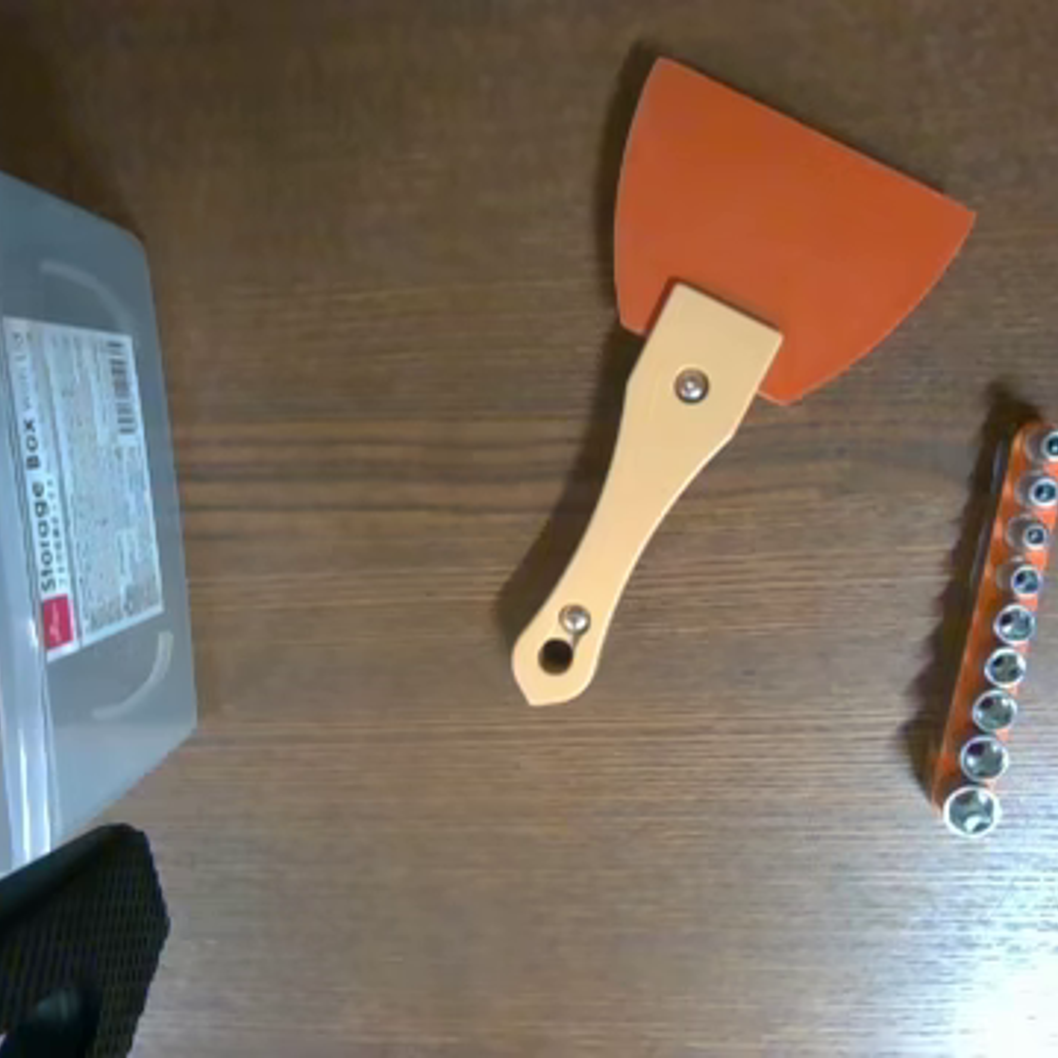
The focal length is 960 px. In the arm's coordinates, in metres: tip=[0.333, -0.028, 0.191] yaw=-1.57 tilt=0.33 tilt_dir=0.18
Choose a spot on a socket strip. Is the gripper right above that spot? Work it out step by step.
Socket strip: pixel (1003, 630)
Where the gripper would land: (649, 572)
Offset right in the image ≈ 0.101 m
Offset up in the image ≈ -0.012 m
Image right, in the arm's axes = (cos(yaw), sin(yaw)) = (cos(-1.57), sin(-1.57)) = (0.001, -1.000)
Image up, in the arm's axes = (-sin(yaw), cos(yaw)) = (1.000, 0.001)
Move = offset right × image right + offset up × image up = 0.101 × (0.001, -1.000) + (-0.012) × (1.000, 0.001) = (-0.012, -0.101) m
New position = tip + move = (0.333, -0.028) + (-0.012, -0.101) = (0.321, -0.129) m
Length of the move = √((-0.012)² + (-0.101)²) = 0.102 m
Lined up (within 0.02 m)? 0.102 ≥ 0.02, so no
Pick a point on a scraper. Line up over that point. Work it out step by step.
Scraper: pixel (689, 415)
Where the gripper would land: (649, 572)
Offset right in the image ≈ 0.011 m
Offset up in the image ≈ 0.048 m
Image right, in the arm's axes = (cos(yaw), sin(yaw)) = (cos(-1.57), sin(-1.57)) = (0.001, -1.000)
Image up, in the arm's axes = (-sin(yaw), cos(yaw)) = (1.000, 0.001)
Move = offset right × image right + offset up × image up = 0.011 × (0.001, -1.000) + 0.048 × (1.000, 0.001) = (0.048, -0.011) m
New position = tip + move = (0.333, -0.028) + (0.048, -0.011) = (0.381, -0.039) m
Length of the move = √(0.048² + (-0.011)²) = 0.049 m
Lined up to begin with (within 0.02 m)? 0.049 ≥ 0.02, so no
